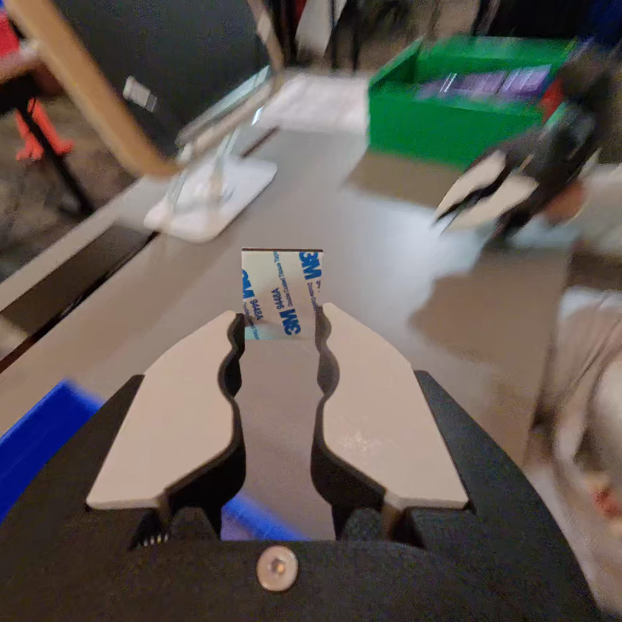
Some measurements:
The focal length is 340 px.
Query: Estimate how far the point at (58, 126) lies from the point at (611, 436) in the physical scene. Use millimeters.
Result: Roughly 4088 millimeters.
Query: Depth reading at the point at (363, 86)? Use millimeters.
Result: Somewhere near 888 millimeters.
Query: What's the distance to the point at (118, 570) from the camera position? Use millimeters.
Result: Roughly 45 millimeters.
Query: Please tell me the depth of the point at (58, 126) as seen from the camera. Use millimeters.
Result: Around 2991 millimeters.
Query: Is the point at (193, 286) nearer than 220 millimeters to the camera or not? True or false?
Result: false
